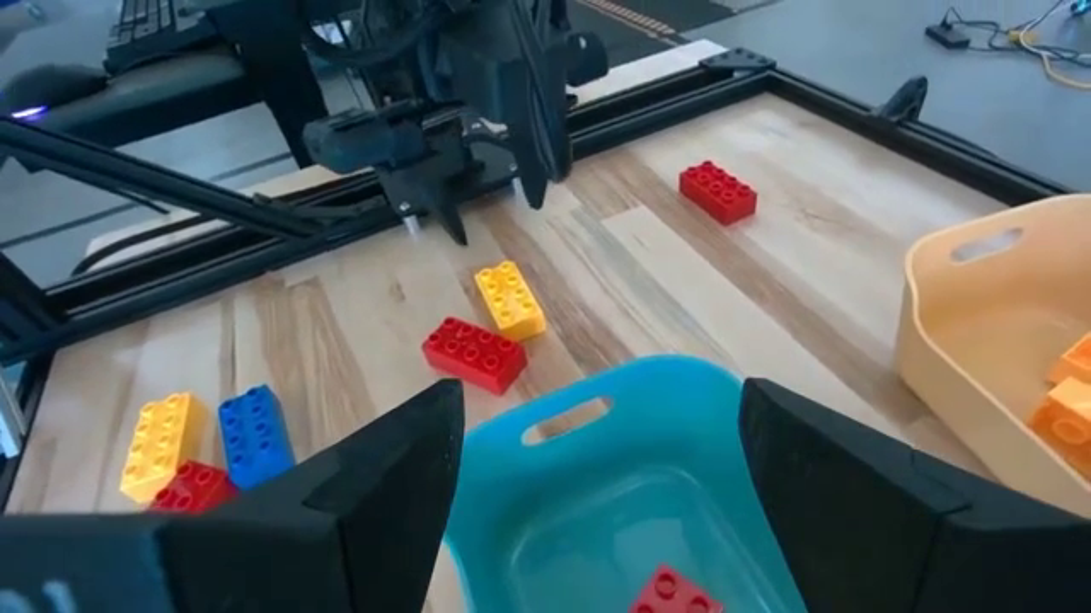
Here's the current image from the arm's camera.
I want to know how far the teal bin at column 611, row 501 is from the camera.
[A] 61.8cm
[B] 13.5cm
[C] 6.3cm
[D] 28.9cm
D
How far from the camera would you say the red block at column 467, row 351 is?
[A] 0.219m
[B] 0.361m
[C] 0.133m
B
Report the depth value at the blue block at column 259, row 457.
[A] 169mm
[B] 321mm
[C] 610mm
B
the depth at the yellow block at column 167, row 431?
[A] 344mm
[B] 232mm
A
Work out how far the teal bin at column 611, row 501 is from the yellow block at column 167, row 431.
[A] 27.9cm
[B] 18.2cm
A
